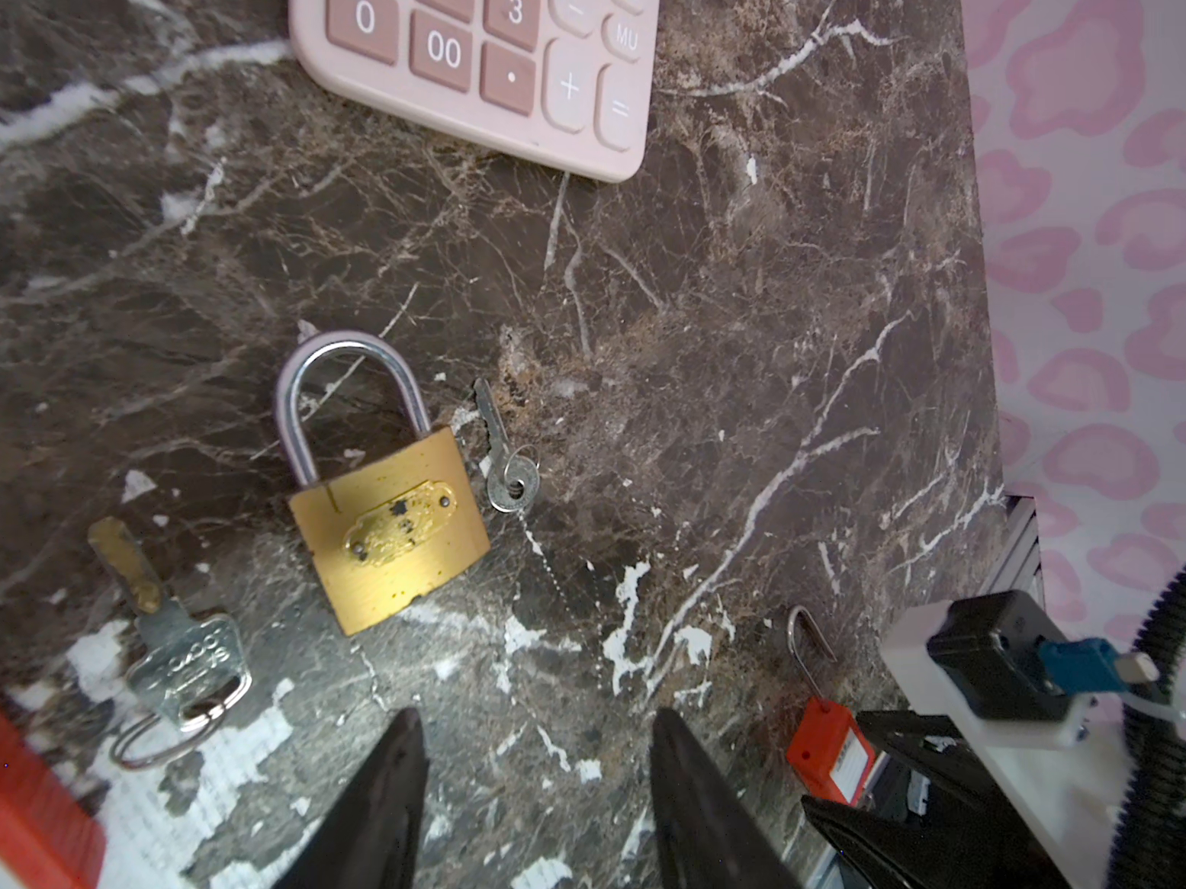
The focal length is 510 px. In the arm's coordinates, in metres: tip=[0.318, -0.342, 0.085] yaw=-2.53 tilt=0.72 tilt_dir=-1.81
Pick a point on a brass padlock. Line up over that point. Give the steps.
Brass padlock: pixel (393, 532)
Spot straight below the gripper: (390, 618)
Error right in the picture ≈ -0.005 m
Error up in the picture ≈ 0.028 m
Picture right, in the arm's axes = (cos(yaw), sin(yaw)) = (cos(-2.53), sin(-2.53)) = (-0.819, -0.574)
Picture up, in the arm's axes = (-sin(yaw), cos(yaw)) = (0.574, -0.819)
Move = error right × picture right + error up × picture up = -0.005 × (-0.819, -0.574) + 0.028 × (0.574, -0.819) = (0.020, -0.020) m
Goal = tip + move = (0.318, -0.342) + (0.020, -0.020) = (0.338, -0.362) m
Length of the move = √(0.020² + (-0.020)²) = 0.028 m
Lined up already (within 0.02 m)? 0.028 ≥ 0.02, so no
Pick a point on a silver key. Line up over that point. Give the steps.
Silver key: pixel (510, 469)
Spot straight below the gripper: (390, 618)
Error right in the picture ≈ 0.040 m
Error up in the picture ≈ 0.042 m
Picture right, in the arm's axes = (cos(yaw), sin(yaw)) = (cos(-2.53), sin(-2.53)) = (-0.819, -0.574)
Picture up, in the arm's axes = (-sin(yaw), cos(yaw)) = (0.574, -0.819)
Move = error right × picture right + error up × picture up = 0.040 × (-0.819, -0.574) + 0.042 × (0.574, -0.819) = (-0.009, -0.057) m
Goal = tip + move = (0.318, -0.342) + (-0.009, -0.057) = (0.309, -0.399) m
Length of the move = √((-0.009)² + (-0.057)²) = 0.058 m
Lined up already (within 0.02 m)? 0.058 ≥ 0.02, so no
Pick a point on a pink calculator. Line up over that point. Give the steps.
Pink calculator: pixel (520, 69)
Spot straight below the gripper: (390, 618)
Error right in the picture ≈ 0.034 m
Error up in the picture ≈ 0.157 m
Picture right, in the arm's axes = (cos(yaw), sin(yaw)) = (cos(-2.53), sin(-2.53)) = (-0.819, -0.574)
Picture up, in the arm's axes = (-sin(yaw), cos(yaw)) = (0.574, -0.819)
Move = error right × picture right + error up × picture up = 0.034 × (-0.819, -0.574) + 0.157 × (0.574, -0.819) = (0.062, -0.148) m
Goal = tip + move = (0.318, -0.342) + (0.062, -0.148) = (0.380, -0.490) m
Length of the move = √(0.062² + (-0.148)²) = 0.160 m
Lined up already (within 0.02 m)? 0.160 ≥ 0.02, so no
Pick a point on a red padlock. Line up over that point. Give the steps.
Red padlock: pixel (830, 755)
Spot straight below the gripper: (390, 618)
Error right in the picture ≈ 0.231 m
Error up in the picture ≈ -0.107 m
Picture right, in the arm's axes = (cos(yaw), sin(yaw)) = (cos(-2.53), sin(-2.53)) = (-0.819, -0.574)
Picture up, in the arm's axes = (-sin(yaw), cos(yaw)) = (0.574, -0.819)
Move = error right × picture right + error up × picture up = 0.231 × (-0.819, -0.574) + (-0.107) × (0.574, -0.819) = (-0.251, -0.045) m
Goal = tip + move = (0.318, -0.342) + (-0.251, -0.045) = (0.067, -0.387) m
Length of the move = √((-0.251)² + (-0.045)²) = 0.255 m
Lined up already (within 0.02 m)? 0.255 ≥ 0.02, so no
